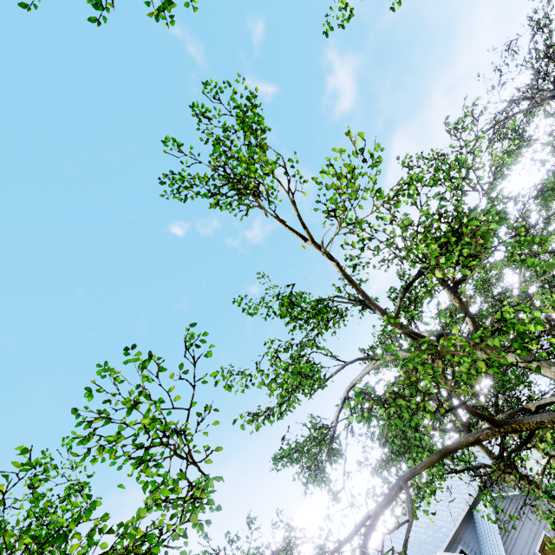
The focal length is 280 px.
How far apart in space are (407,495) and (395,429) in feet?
9.49

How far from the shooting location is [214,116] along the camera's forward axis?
8.23m

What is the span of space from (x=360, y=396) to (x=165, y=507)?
176 inches

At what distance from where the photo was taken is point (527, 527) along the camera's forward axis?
18953mm

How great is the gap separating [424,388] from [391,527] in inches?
1165

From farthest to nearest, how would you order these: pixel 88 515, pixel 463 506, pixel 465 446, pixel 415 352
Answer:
pixel 463 506, pixel 465 446, pixel 415 352, pixel 88 515

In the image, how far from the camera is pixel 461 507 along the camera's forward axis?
22.1 metres

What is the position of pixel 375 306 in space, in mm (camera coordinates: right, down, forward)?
(2964, 882, 8430)

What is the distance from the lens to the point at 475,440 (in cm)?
632

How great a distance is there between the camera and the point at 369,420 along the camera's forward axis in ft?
15.0

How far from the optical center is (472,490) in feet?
75.9

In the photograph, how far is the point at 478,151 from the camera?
790 cm

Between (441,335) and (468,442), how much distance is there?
3.15 m

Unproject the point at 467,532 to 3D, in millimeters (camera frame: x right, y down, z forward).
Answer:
(14458, 19398, 21078)

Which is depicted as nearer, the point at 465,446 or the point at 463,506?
the point at 465,446

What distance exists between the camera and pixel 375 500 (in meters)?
7.80

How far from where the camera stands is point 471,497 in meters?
22.5

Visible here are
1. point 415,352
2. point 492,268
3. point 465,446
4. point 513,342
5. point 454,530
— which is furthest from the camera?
point 454,530

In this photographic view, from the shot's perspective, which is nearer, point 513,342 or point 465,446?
point 513,342

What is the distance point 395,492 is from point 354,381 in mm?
4879

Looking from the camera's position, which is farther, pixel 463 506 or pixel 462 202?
pixel 463 506

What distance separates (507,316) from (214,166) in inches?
282

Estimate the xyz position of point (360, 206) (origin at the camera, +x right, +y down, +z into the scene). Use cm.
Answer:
(197, -168, 661)
